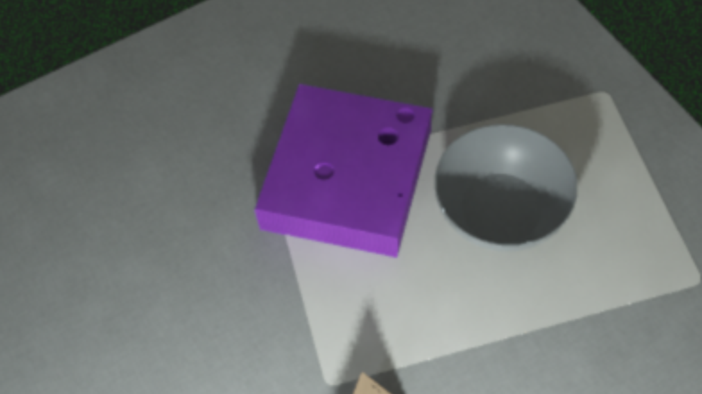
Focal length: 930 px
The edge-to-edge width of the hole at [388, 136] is 0.9in.
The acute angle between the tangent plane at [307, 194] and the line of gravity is 90°.
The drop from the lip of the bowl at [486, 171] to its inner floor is 2.0in.
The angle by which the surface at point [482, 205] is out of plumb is 90°.
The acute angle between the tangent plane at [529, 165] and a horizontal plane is 47°.
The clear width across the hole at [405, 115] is 0.8in.
